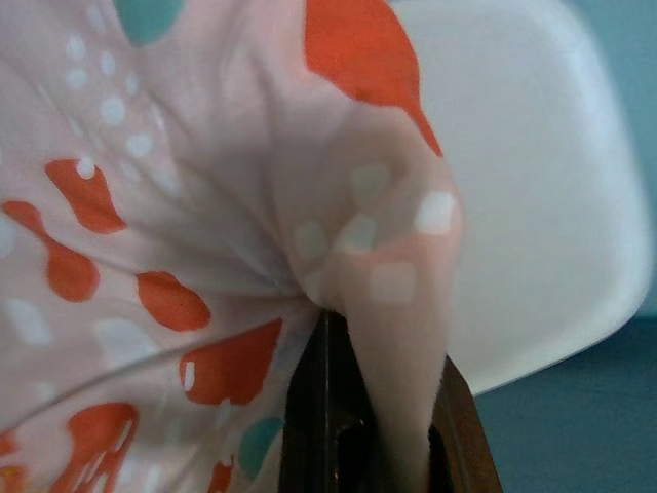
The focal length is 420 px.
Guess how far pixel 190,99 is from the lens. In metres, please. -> 0.104
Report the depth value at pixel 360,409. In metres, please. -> 0.065
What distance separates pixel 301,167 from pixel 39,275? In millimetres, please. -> 84
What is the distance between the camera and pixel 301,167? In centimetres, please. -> 8.9
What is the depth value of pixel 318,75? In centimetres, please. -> 8.9
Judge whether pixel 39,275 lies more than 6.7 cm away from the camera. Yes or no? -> yes
